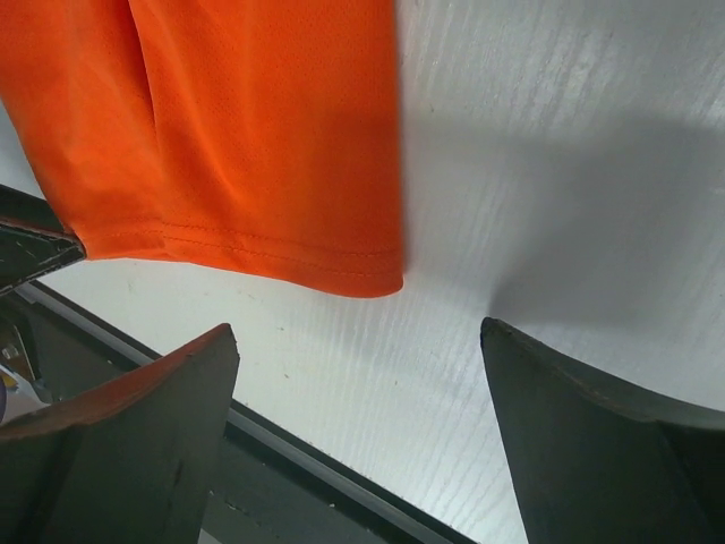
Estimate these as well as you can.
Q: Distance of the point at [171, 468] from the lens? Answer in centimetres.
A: 9.8 centimetres
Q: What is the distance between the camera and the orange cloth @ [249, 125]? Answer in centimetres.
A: 16.0 centimetres
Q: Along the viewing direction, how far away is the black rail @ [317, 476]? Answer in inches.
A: 10.1 inches
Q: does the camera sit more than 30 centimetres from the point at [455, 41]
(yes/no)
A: no
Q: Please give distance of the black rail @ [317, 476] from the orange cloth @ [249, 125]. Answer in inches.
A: 7.7 inches
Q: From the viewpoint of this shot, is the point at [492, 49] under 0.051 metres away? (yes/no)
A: no
